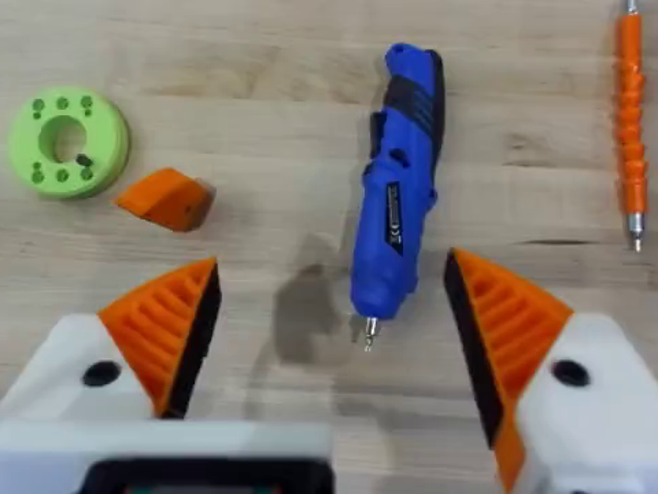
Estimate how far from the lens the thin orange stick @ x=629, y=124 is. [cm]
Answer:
~38.3 cm
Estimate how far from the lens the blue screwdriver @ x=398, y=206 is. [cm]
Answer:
~35.0 cm
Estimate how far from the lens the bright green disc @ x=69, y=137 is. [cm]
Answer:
~40.7 cm
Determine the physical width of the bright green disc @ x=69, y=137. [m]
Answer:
~0.092 m
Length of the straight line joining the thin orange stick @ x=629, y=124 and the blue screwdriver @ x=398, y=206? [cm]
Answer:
~19.6 cm
